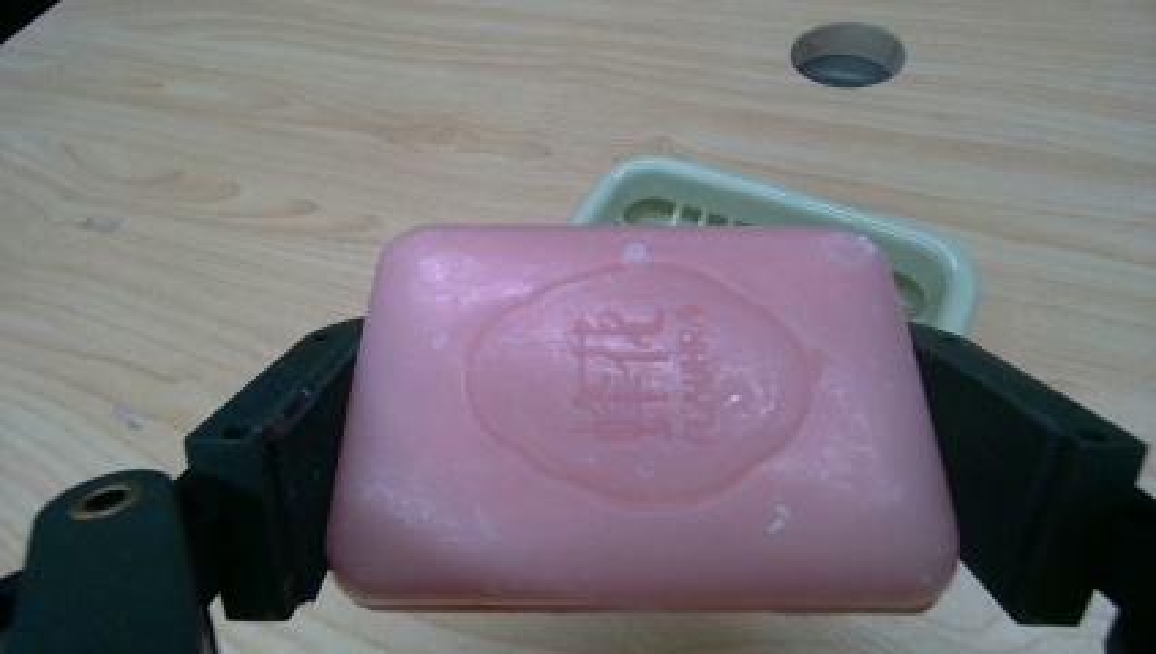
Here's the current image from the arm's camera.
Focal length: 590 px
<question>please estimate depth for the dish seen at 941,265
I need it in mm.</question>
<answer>170 mm</answer>
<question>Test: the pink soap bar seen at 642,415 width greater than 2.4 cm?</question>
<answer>yep</answer>
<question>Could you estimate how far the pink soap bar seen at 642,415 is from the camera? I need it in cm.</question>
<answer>7 cm</answer>
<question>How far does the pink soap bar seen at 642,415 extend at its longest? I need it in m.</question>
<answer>0.07 m</answer>
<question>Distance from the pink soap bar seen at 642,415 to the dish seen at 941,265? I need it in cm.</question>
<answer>14 cm</answer>
